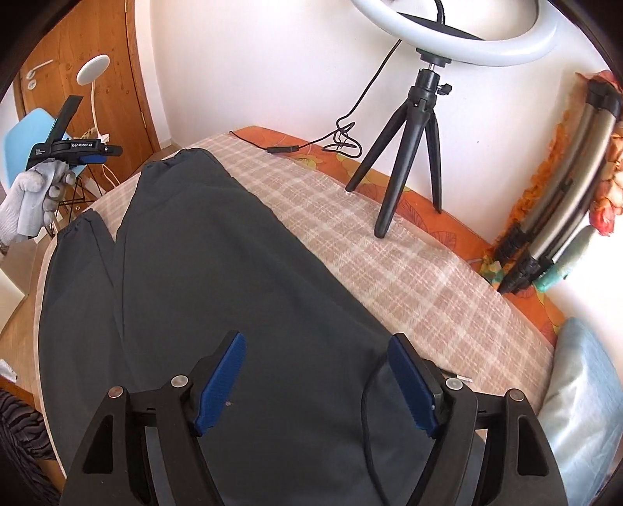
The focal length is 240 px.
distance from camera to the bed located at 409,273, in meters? 0.244
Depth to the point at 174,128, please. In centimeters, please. 111.0
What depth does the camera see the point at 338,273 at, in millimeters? 242
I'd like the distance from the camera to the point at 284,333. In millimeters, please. 192
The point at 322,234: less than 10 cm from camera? no
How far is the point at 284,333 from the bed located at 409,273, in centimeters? 14.5
